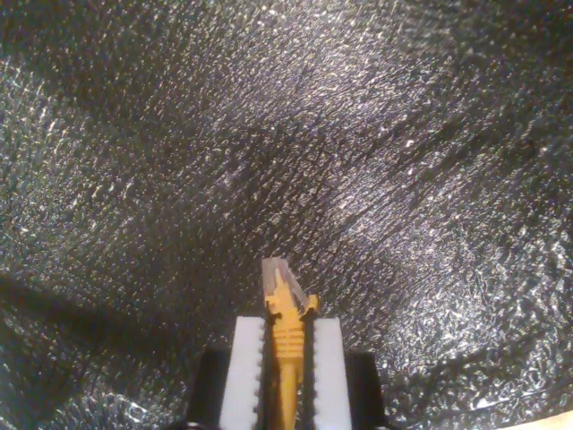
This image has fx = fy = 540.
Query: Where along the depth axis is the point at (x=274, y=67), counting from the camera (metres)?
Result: around 0.330 m
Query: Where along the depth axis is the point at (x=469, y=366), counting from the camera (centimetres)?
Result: around 31.5 cm
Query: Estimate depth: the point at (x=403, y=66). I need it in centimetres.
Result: around 32.2 cm
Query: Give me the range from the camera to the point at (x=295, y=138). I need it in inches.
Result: around 12.9 in
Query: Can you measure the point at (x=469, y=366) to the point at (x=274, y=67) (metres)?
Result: around 0.209 m
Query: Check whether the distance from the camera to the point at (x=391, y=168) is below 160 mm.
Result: no
